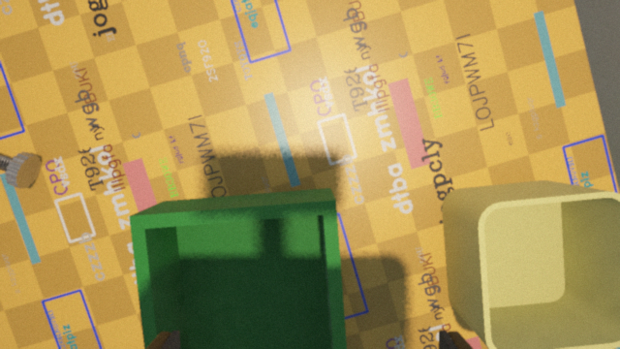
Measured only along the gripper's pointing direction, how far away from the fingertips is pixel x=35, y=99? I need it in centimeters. About 16.2 cm along the axis.
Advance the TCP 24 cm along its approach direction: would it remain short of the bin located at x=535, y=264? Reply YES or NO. NO
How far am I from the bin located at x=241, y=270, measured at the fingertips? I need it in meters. 0.163 m.
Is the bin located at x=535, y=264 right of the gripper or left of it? Right, I think.
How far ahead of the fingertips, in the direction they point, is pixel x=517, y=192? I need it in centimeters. 12.0 cm from the fingertips.
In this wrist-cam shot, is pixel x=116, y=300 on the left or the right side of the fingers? Easy: left.
